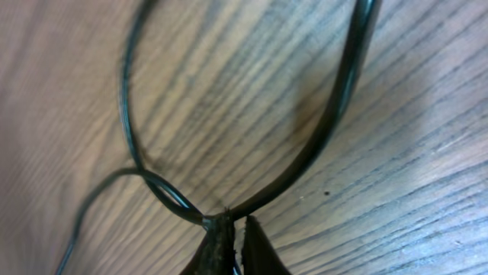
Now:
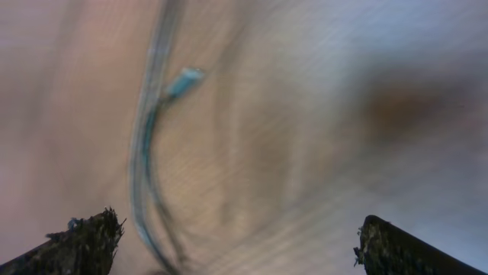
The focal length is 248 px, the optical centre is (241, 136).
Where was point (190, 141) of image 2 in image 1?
out of view
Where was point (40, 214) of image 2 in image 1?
out of view
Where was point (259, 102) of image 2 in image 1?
out of view
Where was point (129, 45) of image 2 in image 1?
out of view
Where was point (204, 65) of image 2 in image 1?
out of view
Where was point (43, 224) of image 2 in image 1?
out of view
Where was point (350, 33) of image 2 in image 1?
out of view
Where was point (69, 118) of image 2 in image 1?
out of view
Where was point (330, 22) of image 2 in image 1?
out of view
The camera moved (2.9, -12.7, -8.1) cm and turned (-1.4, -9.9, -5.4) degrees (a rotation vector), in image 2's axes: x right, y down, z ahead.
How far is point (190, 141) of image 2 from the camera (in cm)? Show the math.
Match in image 1: out of view, so can't triangulate
Depth ≈ 20.6 cm
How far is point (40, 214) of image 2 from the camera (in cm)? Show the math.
Match in image 1: out of view, so can't triangulate
Depth ≈ 42.2 cm
